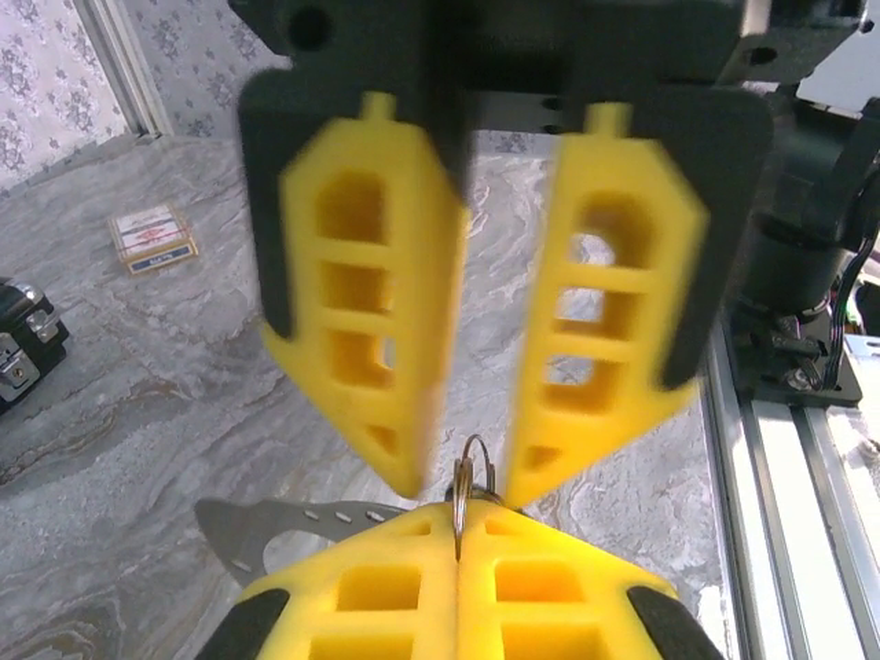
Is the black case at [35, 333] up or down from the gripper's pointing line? down
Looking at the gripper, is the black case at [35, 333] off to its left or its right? left
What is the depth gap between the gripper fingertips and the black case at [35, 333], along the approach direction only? 24.8 centimetres
